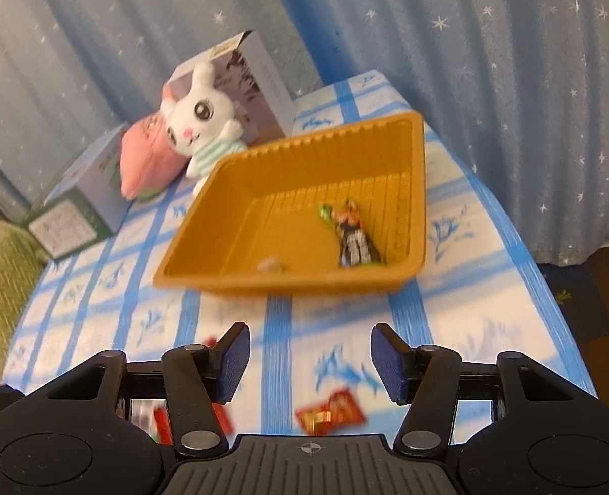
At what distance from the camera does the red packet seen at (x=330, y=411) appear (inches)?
10.3 inches or so.
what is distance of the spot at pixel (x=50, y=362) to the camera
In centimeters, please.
About 47.3 centimeters from the camera.
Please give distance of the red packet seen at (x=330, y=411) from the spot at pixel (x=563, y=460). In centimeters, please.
About 23.4 centimeters, straight-line.
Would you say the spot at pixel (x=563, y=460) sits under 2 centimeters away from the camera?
No
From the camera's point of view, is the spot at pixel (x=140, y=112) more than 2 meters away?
No
